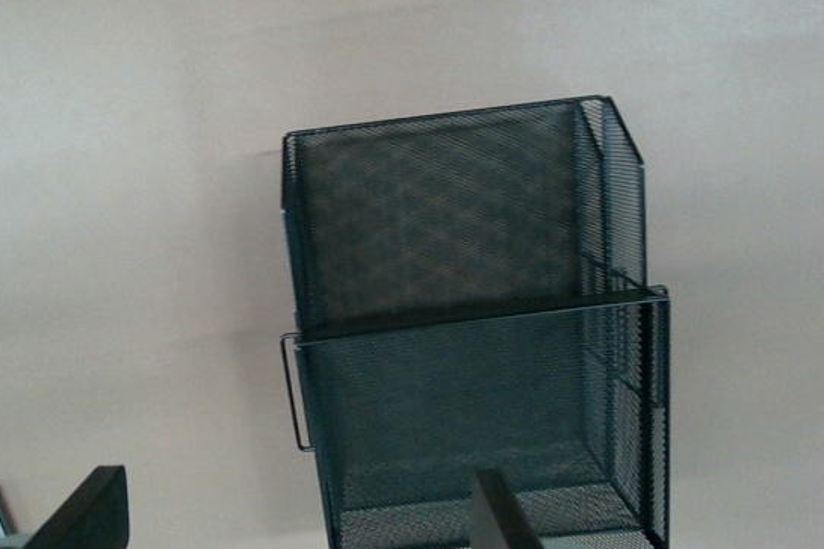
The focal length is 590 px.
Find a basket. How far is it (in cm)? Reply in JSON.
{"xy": [461, 362], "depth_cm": 54.2}
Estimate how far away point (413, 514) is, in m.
0.488
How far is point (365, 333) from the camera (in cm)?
38.5
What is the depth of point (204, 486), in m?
0.579
